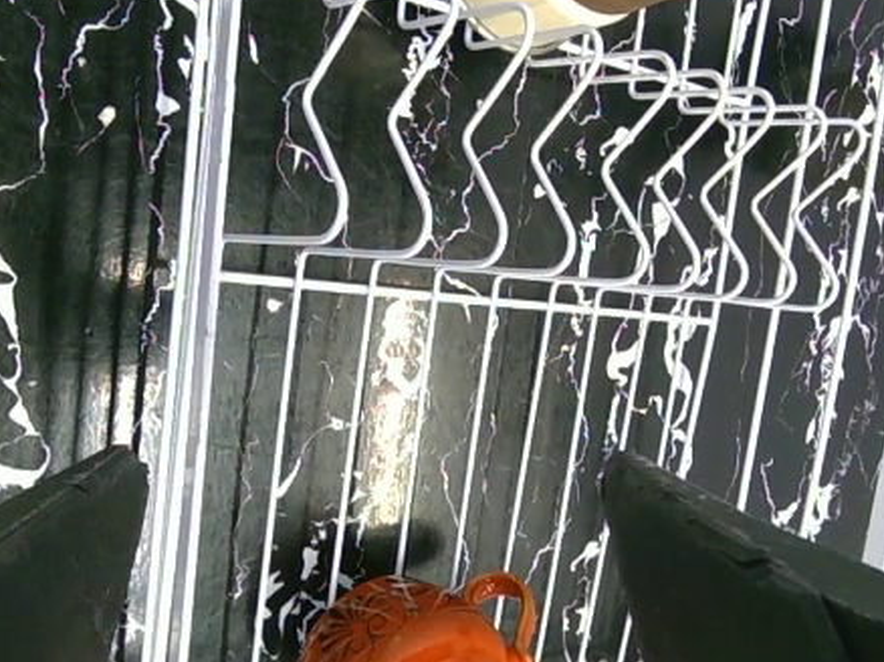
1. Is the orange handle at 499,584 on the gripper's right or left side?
Right
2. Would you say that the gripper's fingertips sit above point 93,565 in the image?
Yes
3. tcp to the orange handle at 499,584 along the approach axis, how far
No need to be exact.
7 cm
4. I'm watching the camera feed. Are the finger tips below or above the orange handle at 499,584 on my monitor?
Above
